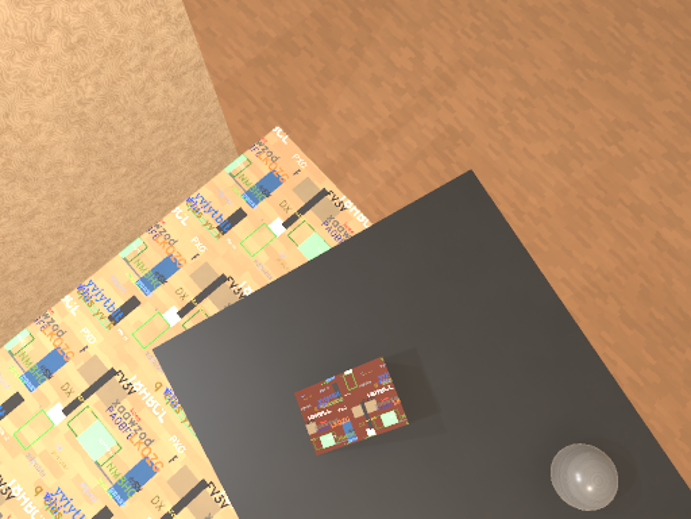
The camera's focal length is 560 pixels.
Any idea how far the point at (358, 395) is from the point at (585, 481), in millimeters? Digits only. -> 245
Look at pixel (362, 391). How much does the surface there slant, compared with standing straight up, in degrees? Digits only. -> 56
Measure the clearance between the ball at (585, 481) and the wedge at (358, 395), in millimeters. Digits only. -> 166
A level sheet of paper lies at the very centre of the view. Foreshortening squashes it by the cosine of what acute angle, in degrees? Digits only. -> 14
